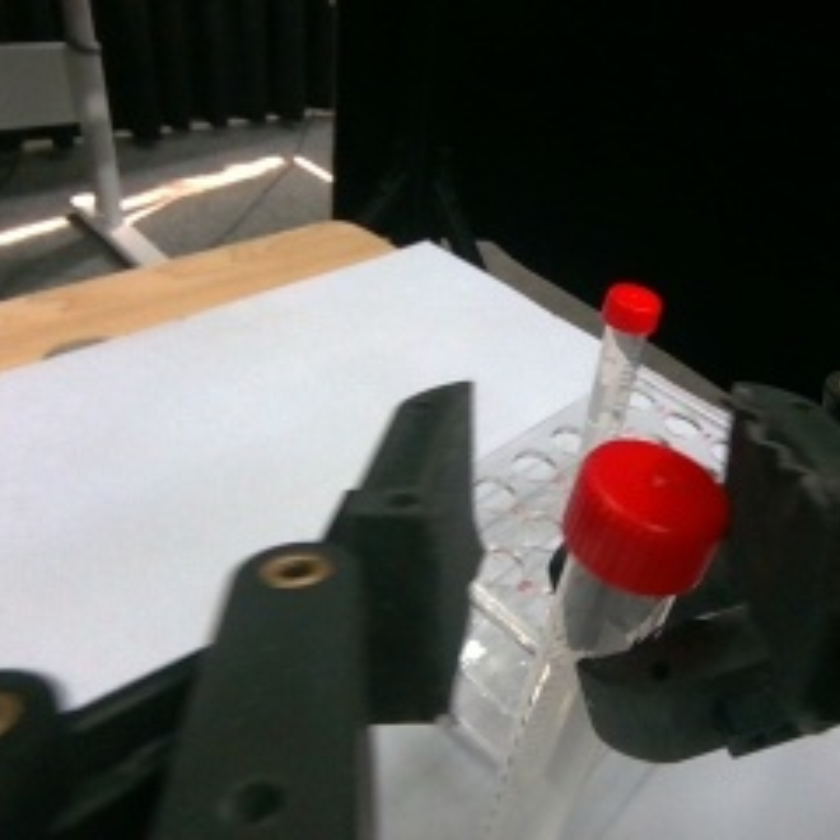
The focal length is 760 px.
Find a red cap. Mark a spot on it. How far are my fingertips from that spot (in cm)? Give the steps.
Where the fingertips would meet: pixel (602, 466), depth ≈ 11.2 cm
Red cap: pixel (649, 502), depth ≈ 9.9 cm
Ahead = object depth - fingertip depth = 9.9 - 11.2 = -1.3 cm
Right of the fingertips ≈ 0.5 cm
Down from the fingertips ≈ 0.4 cm
Total distance = sqrt(ahead^2 + right^2 + down^2) = sqrt((-1.3)^2 + 0.5^2 + 0.4^2) = 1.4 cm
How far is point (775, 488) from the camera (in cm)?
8.4
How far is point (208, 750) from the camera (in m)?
0.049
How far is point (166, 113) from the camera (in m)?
2.106
